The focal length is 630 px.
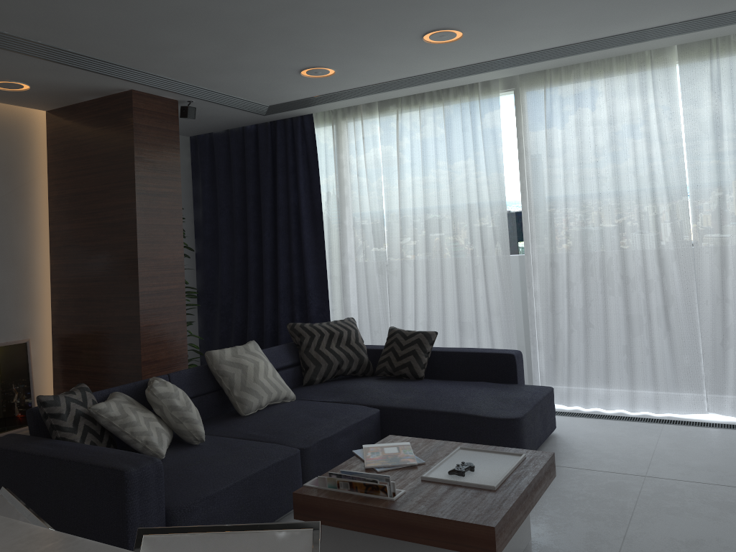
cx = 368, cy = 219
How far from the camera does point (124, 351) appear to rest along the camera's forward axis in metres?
4.72

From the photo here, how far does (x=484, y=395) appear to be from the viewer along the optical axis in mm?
3933

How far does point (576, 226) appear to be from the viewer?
4.77 metres

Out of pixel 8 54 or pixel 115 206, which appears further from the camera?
pixel 115 206

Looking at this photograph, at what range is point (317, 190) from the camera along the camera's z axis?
19.3 feet

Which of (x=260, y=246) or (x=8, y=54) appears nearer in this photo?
(x=8, y=54)

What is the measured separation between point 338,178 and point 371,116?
25.1 inches

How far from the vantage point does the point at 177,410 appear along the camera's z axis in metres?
3.19

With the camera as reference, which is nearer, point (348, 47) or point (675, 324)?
point (348, 47)

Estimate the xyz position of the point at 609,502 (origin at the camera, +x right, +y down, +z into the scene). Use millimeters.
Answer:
(1140, 1340, 3001)

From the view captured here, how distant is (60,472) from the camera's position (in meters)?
2.48

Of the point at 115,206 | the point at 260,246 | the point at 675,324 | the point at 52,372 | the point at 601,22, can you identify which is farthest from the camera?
the point at 260,246

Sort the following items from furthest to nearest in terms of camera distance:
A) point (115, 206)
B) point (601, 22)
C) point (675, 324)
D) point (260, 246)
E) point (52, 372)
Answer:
point (260, 246) → point (52, 372) → point (115, 206) → point (675, 324) → point (601, 22)

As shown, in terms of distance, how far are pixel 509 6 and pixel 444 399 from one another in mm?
2328

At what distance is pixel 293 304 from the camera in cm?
596

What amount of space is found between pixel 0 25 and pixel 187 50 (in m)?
1.01

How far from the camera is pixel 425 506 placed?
223cm

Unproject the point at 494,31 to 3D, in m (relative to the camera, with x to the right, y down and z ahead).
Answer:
(0.78, -1.15, 3.89)

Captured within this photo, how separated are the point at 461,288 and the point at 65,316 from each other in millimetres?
3191

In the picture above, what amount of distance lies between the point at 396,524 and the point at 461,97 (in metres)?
3.74

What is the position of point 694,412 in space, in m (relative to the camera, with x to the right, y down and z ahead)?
(2.22, 1.32, 4.32)

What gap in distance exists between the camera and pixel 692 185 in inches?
171

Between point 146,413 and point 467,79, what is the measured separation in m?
3.33
